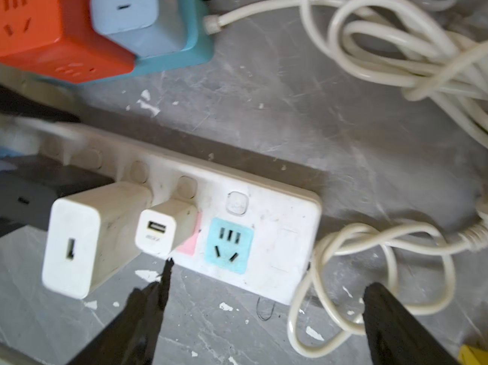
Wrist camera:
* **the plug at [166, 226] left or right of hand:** left
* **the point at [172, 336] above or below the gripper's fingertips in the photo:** below
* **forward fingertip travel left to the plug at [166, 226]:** 6.3 cm
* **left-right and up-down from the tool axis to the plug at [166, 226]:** left 6.0 cm and down 2.5 cm
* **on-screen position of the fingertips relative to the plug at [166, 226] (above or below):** below
